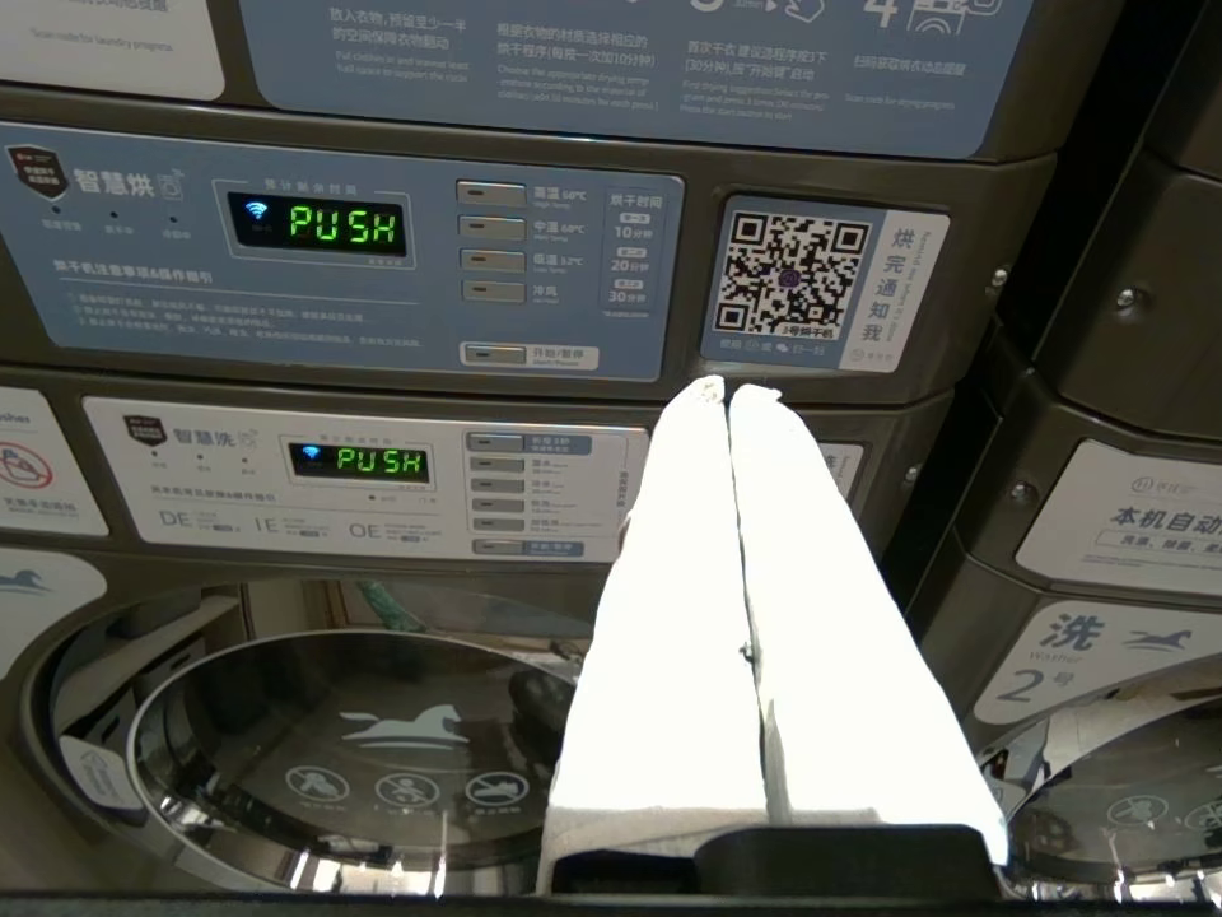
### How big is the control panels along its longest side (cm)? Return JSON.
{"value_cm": 28.0}

